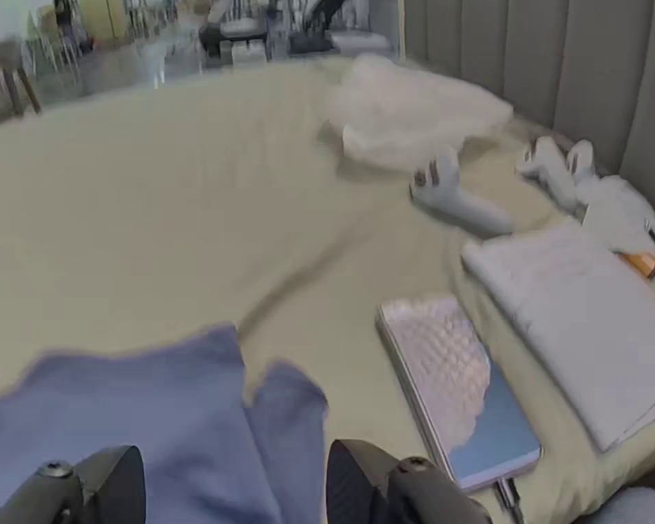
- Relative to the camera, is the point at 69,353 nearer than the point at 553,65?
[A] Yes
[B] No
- [A] Yes
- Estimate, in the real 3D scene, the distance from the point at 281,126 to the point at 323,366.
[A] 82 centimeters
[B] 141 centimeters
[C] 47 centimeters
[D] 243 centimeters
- [C] 47 centimeters
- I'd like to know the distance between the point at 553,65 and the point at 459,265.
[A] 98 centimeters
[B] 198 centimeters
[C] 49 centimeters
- [C] 49 centimeters
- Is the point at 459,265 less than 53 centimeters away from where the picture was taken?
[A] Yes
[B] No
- [A] Yes
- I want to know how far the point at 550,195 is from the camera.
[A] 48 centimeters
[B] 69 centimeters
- [A] 48 centimeters
